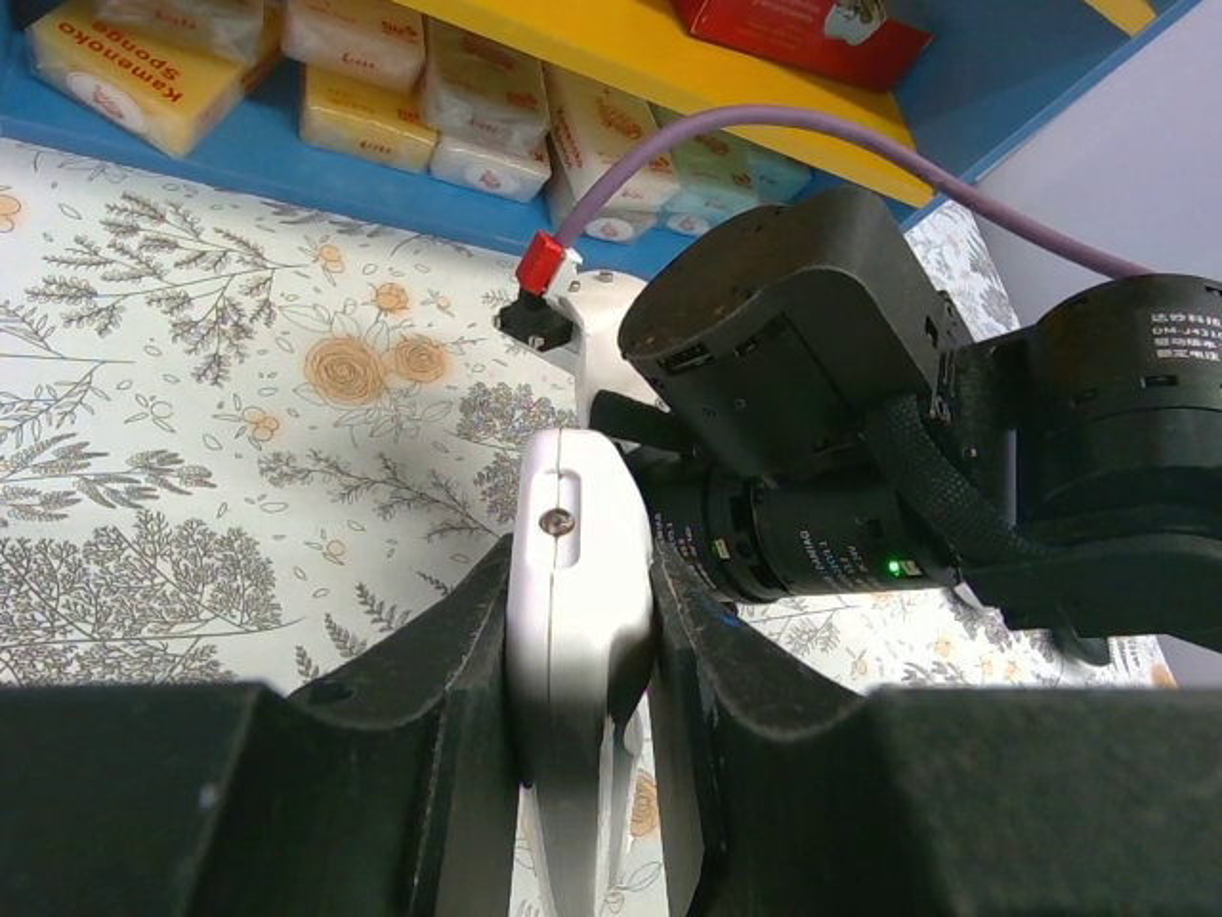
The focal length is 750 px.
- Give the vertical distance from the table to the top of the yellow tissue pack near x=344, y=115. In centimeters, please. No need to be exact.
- It reaches 4 centimeters.
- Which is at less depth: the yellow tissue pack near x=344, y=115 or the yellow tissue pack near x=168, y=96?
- The yellow tissue pack near x=168, y=96.
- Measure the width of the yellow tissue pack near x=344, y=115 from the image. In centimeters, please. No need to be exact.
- 4 centimeters, roughly.
